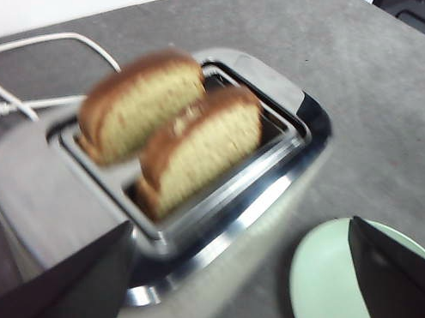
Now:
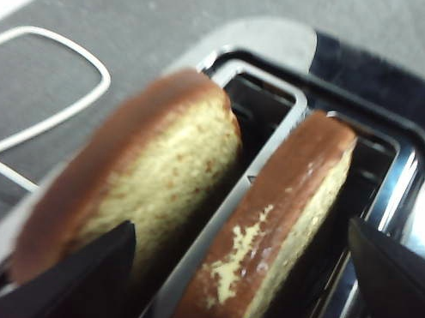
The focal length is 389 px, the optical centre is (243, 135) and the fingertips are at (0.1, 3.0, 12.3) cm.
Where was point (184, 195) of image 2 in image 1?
[165, 118]
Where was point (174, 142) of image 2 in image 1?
[169, 81]
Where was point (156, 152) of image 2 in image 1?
[161, 80]
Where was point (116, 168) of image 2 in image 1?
[142, 73]
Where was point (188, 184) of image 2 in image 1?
[168, 113]
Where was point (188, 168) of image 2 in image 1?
[172, 102]
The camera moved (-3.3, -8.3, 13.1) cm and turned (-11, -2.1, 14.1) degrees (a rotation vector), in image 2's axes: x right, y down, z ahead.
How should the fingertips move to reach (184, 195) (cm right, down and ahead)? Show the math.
Same point in image 1: (165, 118)
Lens distortion: small
With the camera's turn undone = (165, 118) rotated by (11, 2.1, -14.1) degrees = (167, 61)
Disparity in y = 61 - 195 = -134 px
Pixels from centre = 61 - 135 = -74 px
Depth = (focal length × move down - pixels from centre × move ahead) / disparity = (389 × (-8.3) - (-74) × 13.1) / (-134) = (-3228.7 - (-969.4)) / (-134) = -2259.3 / (-134) = 16.9 cm
Right of the camera = (x - centre x) × depth / focal length = (184 - 243) × 16.9 / 389 = -2.6 cm
Down from the camera = (y - centre y) × depth / focal length = (195 - 135) × 16.9 / 389 = 2.6 cm
From the fingertips = (right, down, depth) - fingertips = (-2.6, 2.6, 16.9) - (0.1, 3.0, 12.3) = (-2.7, -0.4, 4.6) cm
Between the fingers? no
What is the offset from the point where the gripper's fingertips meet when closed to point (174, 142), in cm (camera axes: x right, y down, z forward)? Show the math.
Same point in image 1: (169, 81)
Lens distortion: small
With the camera's turn undone = (169, 81) rotated by (11, 2.1, -14.1) degrees = (160, 22)
Disparity in y = 22 - 142 = -120 px
Pixels from centre = 22 - 135 = -113 px
Depth = (focal length × move down - pixels from centre × move ahead) / disparity = (389 × (-8.3) - (-113) × 13.1) / (-120) = (-3228.7 - (-1480.3)) / (-120) = -1748.4 / (-120) = 14.6 cm
Right of the camera = (x - centre x) × depth / focal length = (174 - 243) × 14.6 / 389 = -2.6 cm
Down from the camera = (y - centre y) × depth / focal length = (142 - 135) × 14.6 / 389 = 0.3 cm
From the fingertips = (right, down, depth) - fingertips = (-2.6, 0.3, 14.6) - (0.1, 3.0, 12.3) = (-2.7, -2.7, 2.3) cm
Between the fingers? no
